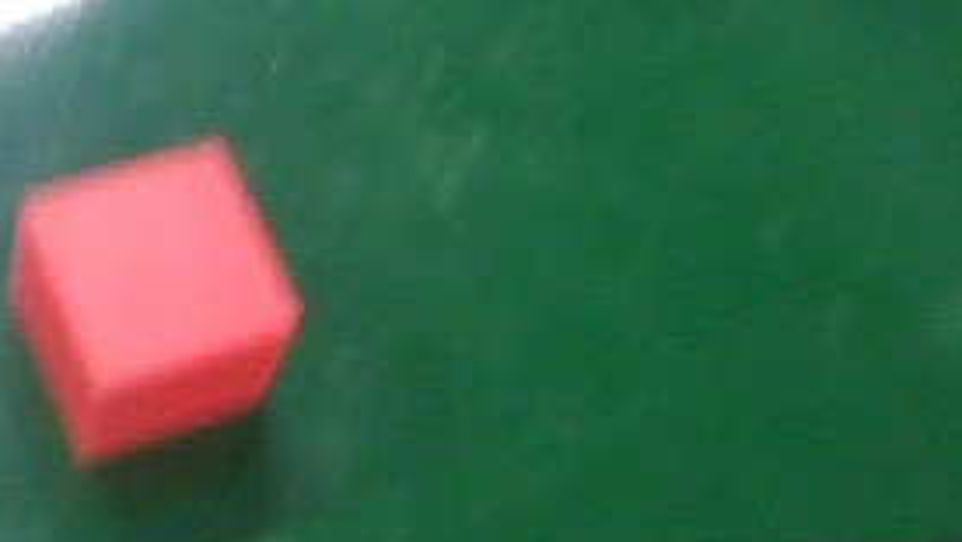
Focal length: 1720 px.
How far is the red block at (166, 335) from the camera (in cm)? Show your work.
Real size ≈ 4.8 cm
Endpoints: (110, 166), (198, 428)
Size in the image = √((198 - 110)² + (428 - 166)²) = 276 px
Depth = focal length × real size / size in the image = 1720 × 4.8 / 276 = 29.9 cm
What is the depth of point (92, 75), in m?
0.328
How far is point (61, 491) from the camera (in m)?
0.292
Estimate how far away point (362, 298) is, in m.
0.320
